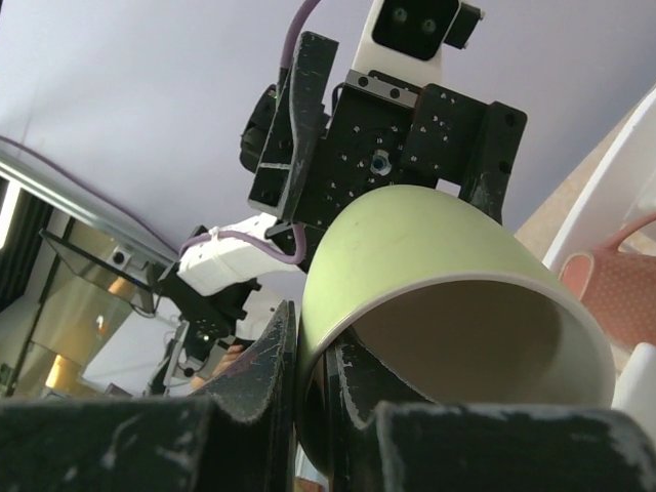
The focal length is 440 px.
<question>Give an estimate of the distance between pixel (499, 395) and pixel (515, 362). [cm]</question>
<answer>My estimate is 1.2 cm.</answer>
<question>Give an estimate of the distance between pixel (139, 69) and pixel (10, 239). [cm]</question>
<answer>My estimate is 361.6 cm.</answer>
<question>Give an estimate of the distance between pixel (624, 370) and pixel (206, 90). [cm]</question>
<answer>My estimate is 70.6 cm.</answer>
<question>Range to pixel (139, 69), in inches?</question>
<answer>I'd estimate 29.6 in.</answer>
